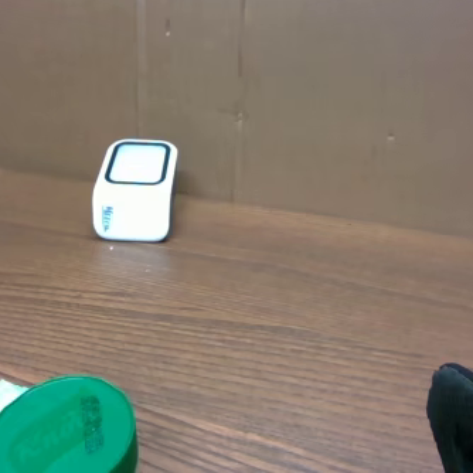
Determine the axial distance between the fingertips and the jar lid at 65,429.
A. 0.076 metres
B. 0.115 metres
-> A. 0.076 metres
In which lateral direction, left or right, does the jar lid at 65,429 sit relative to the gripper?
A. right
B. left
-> B. left
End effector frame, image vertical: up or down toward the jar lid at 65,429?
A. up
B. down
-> B. down
